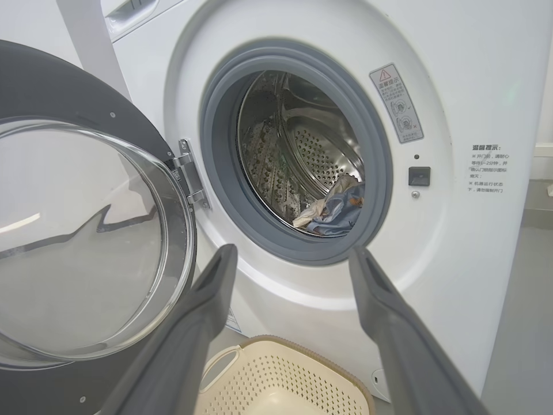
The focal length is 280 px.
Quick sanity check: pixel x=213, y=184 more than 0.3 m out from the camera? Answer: Yes.
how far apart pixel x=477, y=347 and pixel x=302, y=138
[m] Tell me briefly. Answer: The vector from pixel x=477, y=347 to pixel x=302, y=138 has a length of 0.533 m.
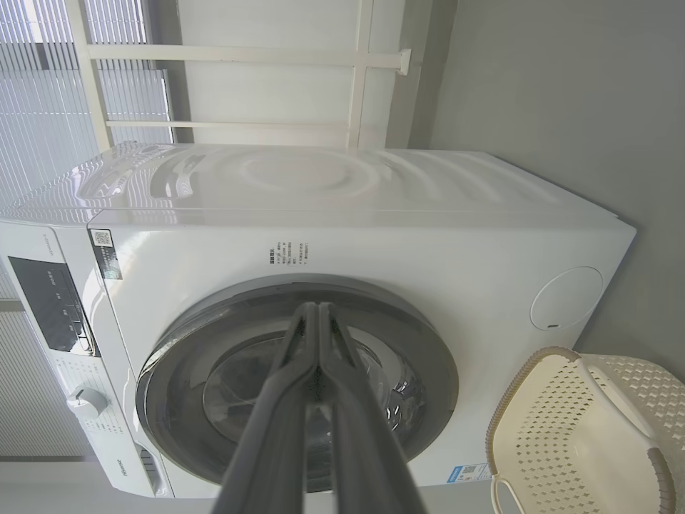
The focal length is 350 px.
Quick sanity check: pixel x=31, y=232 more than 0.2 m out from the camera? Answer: Yes.
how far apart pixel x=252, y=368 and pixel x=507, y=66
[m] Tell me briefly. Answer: The vector from pixel x=252, y=368 to pixel x=507, y=66 has a length of 0.738 m.
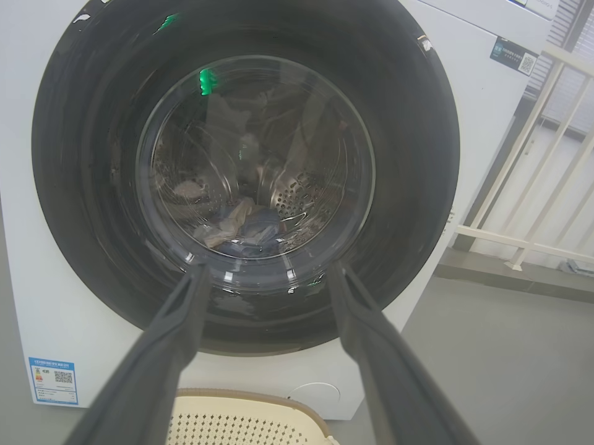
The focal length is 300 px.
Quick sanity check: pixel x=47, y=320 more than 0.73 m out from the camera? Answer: No.
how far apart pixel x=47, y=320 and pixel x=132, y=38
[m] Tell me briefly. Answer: The vector from pixel x=47, y=320 to pixel x=132, y=38 has a length of 0.377 m.
